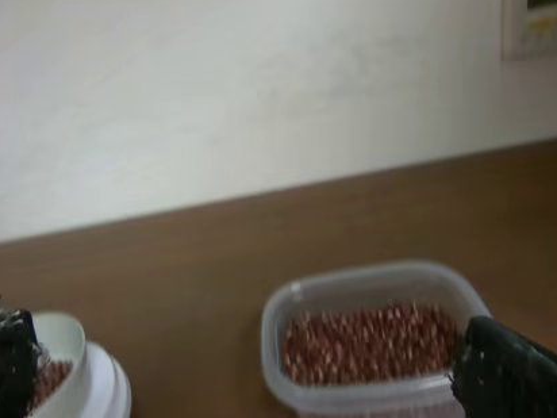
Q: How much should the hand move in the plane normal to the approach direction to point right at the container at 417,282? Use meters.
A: right 0.133 m, down 0.158 m
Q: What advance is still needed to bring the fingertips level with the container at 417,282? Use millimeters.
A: approx. 218 mm
